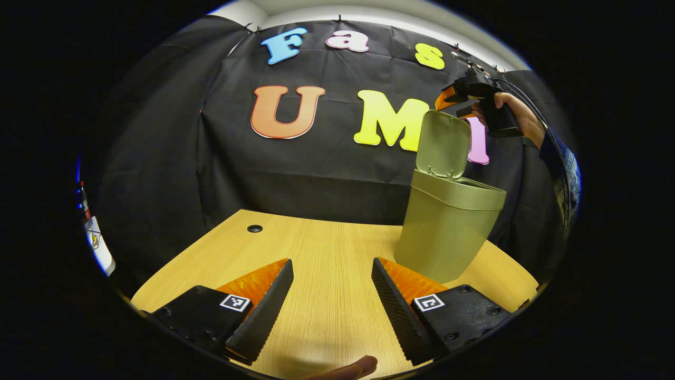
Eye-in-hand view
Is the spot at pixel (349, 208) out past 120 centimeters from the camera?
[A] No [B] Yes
[A]
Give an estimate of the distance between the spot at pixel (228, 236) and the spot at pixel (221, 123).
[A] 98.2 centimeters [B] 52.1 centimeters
[B]
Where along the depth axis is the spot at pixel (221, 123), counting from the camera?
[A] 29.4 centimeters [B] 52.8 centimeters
[B]
